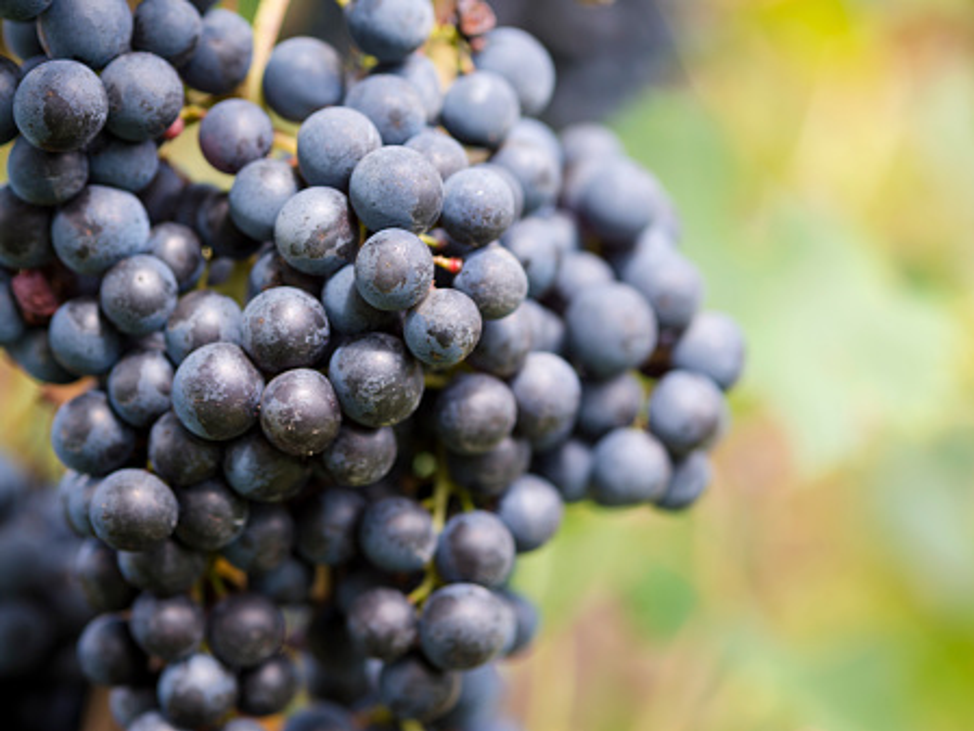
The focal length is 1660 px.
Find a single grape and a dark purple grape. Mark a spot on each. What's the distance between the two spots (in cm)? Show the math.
Single grape: pixel (100, 231), depth ≈ 25.6 cm
Dark purple grape: pixel (218, 391), depth ≈ 24.5 cm
Offset across the image ≈ 3.2 cm
Depth offset = 25.6 − 24.5 = 1.1 cm
Straight-line distance = √(offset across the image² + depth offset²) = √(3.2² + 1.1²) = 3.4 cm
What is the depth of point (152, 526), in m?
0.252
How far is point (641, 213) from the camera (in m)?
0.301
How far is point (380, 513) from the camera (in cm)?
27.2
